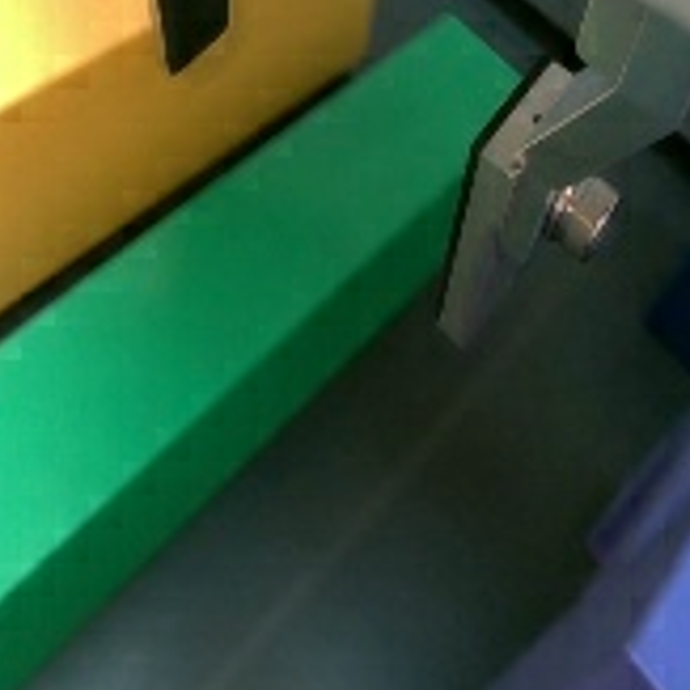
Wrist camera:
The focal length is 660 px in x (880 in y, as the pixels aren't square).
[request] Is it more than 400 millimetres from the camera to the spot at column 222, row 112? Answer yes or no.
[reply] No.
[request] Give me the range from the camera to the spot at column 412, row 476. Report lengths in millimetres.
[reply] 183 millimetres.
[request] Quick one: depth of the spot at column 35, row 620? Report lengths in millimetres.
[reply] 131 millimetres.
[request] distance from camera to the spot at column 679, row 433? Report lengths in millimetres.
[reply] 150 millimetres.
[request] From this vantage point, how far off is the spot at column 57, row 603? Report lengths in millimetres.
[reply] 134 millimetres.
